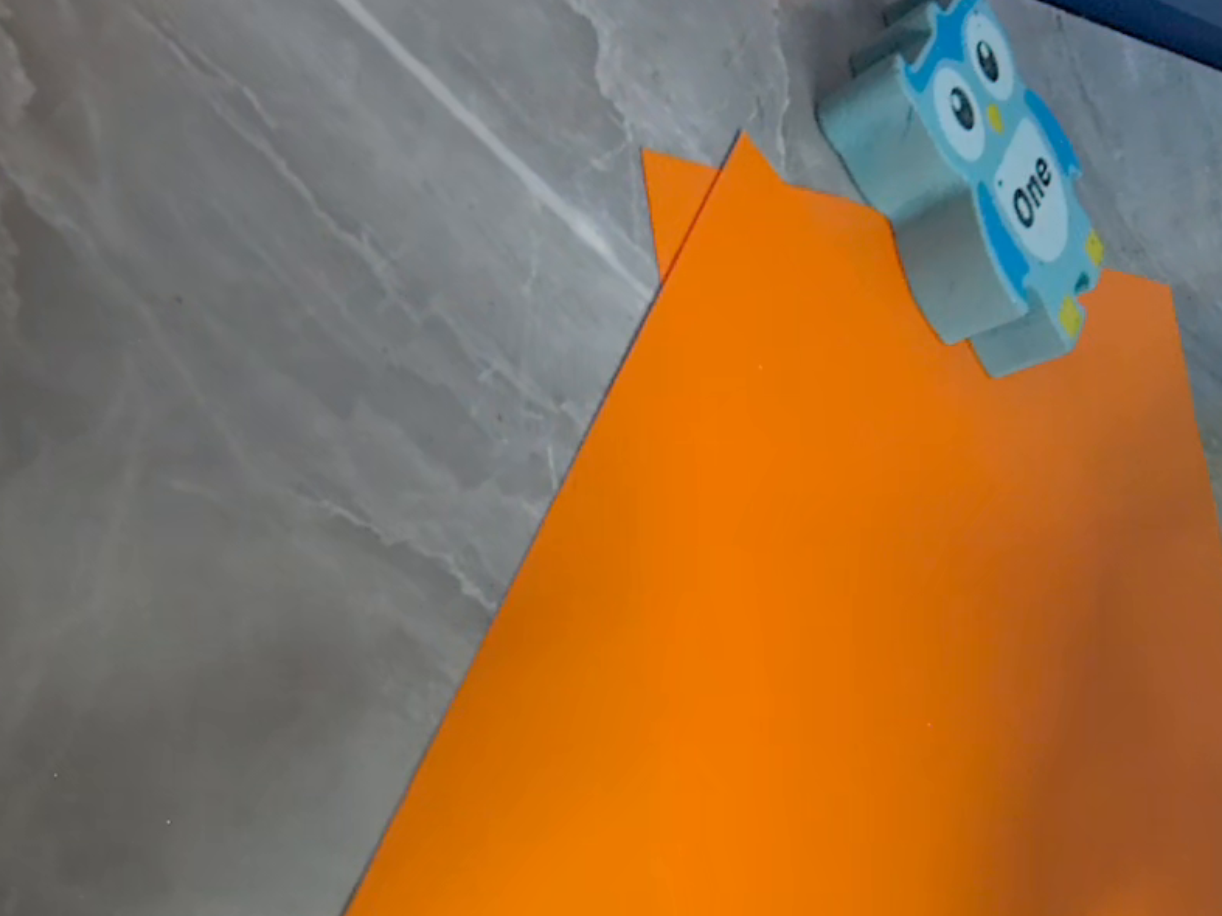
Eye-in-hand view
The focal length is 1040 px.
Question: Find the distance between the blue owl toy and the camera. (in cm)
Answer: Its depth is about 19.8 cm.

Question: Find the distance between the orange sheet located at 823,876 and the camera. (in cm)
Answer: Its depth is about 17.2 cm.

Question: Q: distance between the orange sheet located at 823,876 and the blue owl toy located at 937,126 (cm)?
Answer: 13.2 cm or so.

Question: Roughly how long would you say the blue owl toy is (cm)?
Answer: Roughly 7.2 cm at its longest.

